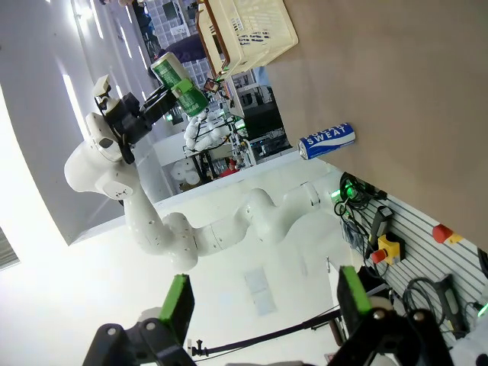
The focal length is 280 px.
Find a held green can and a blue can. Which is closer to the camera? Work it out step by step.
Held green can: pixel (179, 83), depth ≈ 48.6 cm
Blue can: pixel (326, 141), depth ≈ 59.9 cm
Comparison: 48.6 < 59.9
Answer: held green can
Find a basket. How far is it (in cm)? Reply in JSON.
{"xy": [252, 34], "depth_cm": 63.8}
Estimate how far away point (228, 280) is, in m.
2.234
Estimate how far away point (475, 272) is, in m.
0.436
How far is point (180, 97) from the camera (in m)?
0.496
